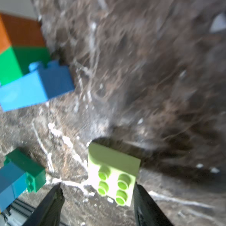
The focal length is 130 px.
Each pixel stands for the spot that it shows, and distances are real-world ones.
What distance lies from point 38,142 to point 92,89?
115 mm

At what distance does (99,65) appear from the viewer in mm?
96

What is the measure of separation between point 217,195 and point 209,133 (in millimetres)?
45

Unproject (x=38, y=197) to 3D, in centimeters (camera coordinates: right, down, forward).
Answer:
(-14.0, 14.6, 22.1)

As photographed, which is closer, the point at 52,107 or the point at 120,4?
the point at 120,4

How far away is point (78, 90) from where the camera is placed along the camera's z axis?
0.110 meters

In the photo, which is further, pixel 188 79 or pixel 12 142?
pixel 12 142

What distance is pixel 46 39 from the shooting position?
10.3 cm

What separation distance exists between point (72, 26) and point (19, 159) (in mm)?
184

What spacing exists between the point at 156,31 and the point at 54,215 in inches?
4.63

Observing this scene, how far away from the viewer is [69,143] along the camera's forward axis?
137 mm

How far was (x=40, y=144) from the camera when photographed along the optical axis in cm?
16.0

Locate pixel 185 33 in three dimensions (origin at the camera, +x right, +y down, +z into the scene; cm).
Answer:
(3.7, -3.8, 7.4)

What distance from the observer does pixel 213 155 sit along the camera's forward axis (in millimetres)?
90

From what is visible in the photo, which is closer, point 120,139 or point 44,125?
point 120,139

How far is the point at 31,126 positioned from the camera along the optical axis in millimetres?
153

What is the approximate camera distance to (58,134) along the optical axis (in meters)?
0.139

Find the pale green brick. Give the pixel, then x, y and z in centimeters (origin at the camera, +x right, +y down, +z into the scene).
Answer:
[113,163], at (-0.1, 3.8, 10.4)
